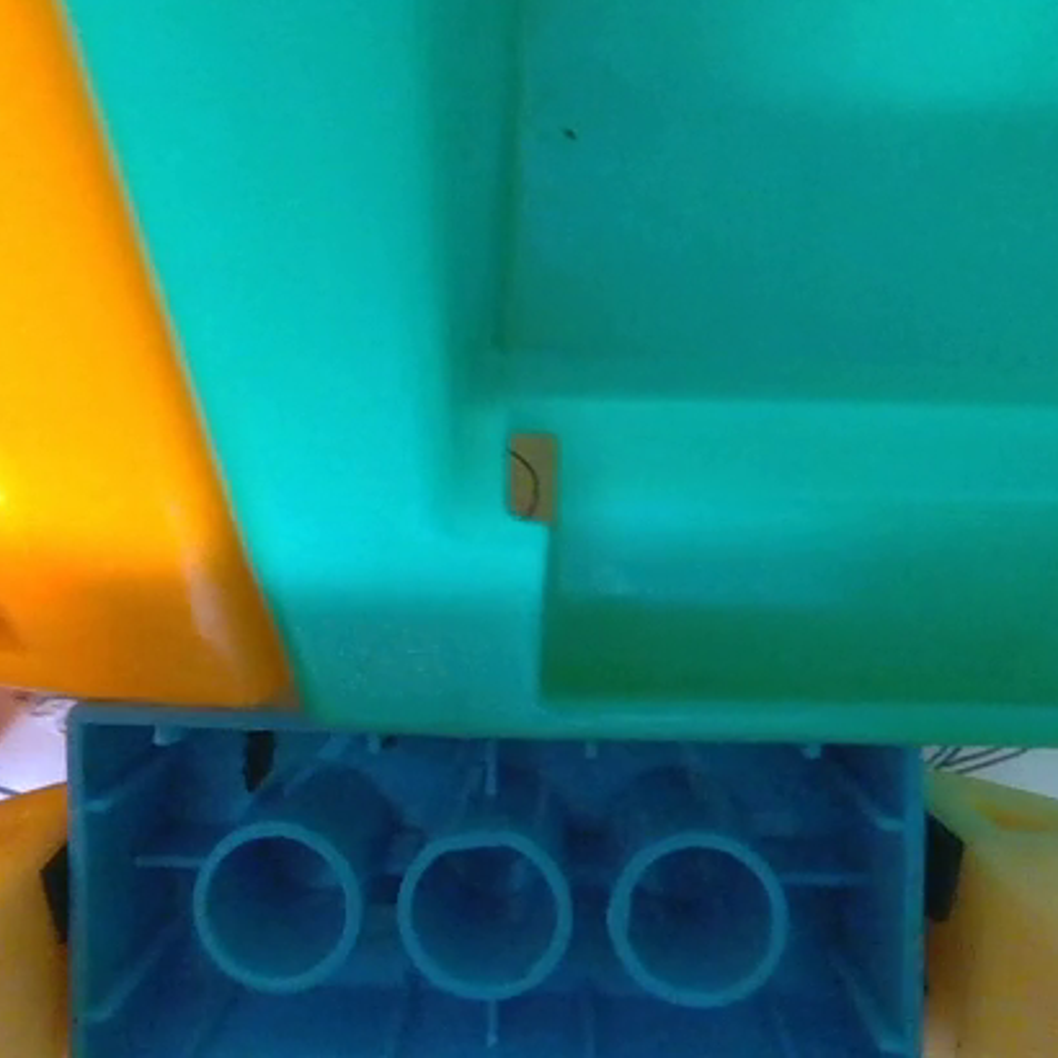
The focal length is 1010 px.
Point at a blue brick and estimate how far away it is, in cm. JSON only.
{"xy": [494, 814], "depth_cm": 7.6}
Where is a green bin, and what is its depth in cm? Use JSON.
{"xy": [894, 130], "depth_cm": 9.3}
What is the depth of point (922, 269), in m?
0.09
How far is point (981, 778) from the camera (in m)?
0.10
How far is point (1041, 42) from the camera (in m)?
0.09
